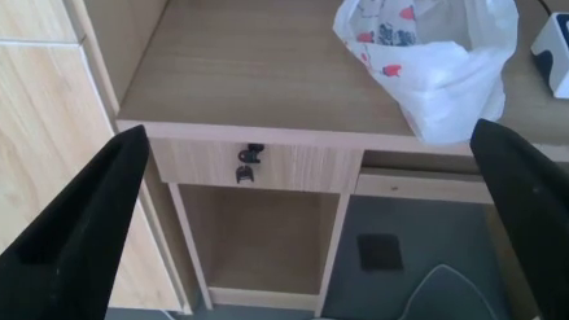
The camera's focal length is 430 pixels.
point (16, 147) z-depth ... 56.6 centimeters
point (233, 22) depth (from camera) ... 66.6 centimeters
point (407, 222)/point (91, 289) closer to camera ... point (91, 289)
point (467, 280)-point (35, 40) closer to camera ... point (35, 40)
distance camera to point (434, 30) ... 65.5 centimeters
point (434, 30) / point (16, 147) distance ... 62.8 centimeters
